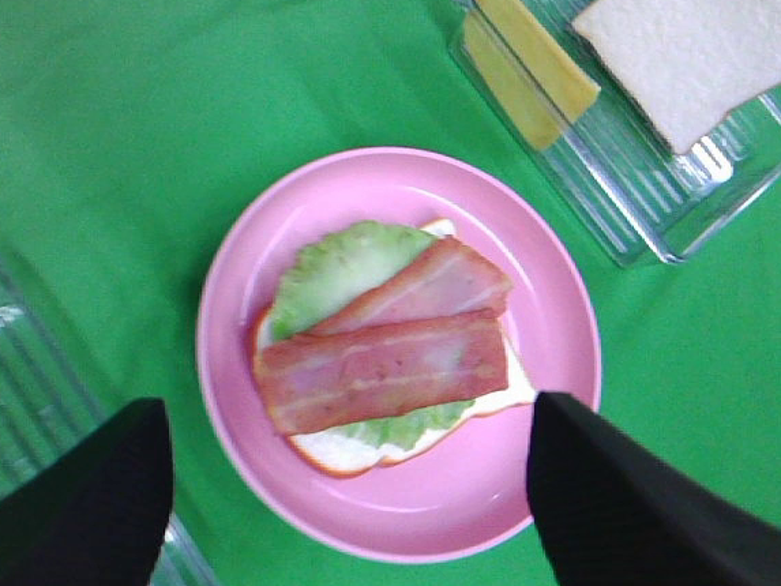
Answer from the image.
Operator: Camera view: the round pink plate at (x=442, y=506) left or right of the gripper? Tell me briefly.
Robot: I'm going with right.
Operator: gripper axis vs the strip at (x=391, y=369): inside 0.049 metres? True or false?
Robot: false
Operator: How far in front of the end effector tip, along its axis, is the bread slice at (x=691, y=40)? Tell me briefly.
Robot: About 0.317 metres, forward only.
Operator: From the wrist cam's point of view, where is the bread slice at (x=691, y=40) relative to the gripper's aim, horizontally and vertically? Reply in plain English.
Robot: 0.207 metres to the right and 0.055 metres up to line up with the bread slice at (x=691, y=40).
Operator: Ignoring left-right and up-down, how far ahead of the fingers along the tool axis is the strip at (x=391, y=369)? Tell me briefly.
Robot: That'd be 0.189 metres.
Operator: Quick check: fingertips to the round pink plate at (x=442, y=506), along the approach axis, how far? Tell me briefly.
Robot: 0.177 metres along the approach axis.
